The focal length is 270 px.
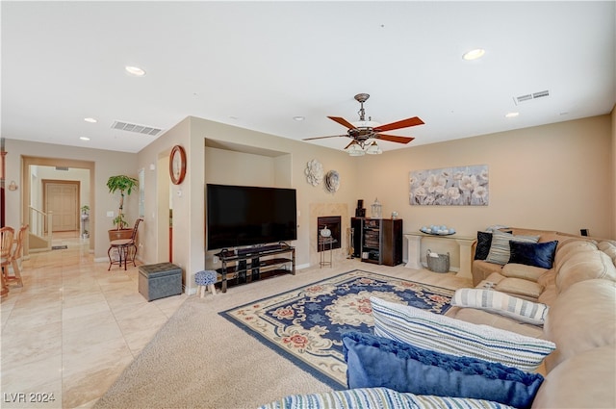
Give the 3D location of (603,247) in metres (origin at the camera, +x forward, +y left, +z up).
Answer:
(2.78, -3.02, -0.44)

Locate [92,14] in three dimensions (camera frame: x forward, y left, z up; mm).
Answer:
(1877, 1484, 1308)

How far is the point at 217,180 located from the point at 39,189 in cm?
887

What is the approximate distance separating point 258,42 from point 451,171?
4.67 meters

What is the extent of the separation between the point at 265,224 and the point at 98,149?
4548 mm

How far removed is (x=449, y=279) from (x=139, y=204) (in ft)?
22.7

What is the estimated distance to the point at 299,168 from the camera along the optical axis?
554cm

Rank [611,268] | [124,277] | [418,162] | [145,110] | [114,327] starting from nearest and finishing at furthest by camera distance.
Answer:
1. [611,268]
2. [114,327]
3. [145,110]
4. [124,277]
5. [418,162]

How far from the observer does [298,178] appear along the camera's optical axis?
5520 mm

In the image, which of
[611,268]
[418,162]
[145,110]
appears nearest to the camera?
[611,268]

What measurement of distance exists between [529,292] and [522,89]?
2.20 m

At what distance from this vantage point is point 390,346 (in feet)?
2.97

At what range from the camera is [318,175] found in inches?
230

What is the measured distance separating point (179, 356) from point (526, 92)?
180 inches

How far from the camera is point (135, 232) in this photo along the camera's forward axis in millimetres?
5910

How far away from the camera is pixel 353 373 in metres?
0.92

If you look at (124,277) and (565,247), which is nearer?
(565,247)

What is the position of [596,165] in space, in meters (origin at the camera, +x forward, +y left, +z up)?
(4.01, -4.25, 0.58)

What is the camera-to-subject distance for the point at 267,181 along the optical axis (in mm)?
5793

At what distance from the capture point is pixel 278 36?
6.93 ft

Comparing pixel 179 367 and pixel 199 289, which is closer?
pixel 179 367

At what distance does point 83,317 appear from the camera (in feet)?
10.5

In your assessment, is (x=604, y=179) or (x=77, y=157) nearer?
(x=604, y=179)
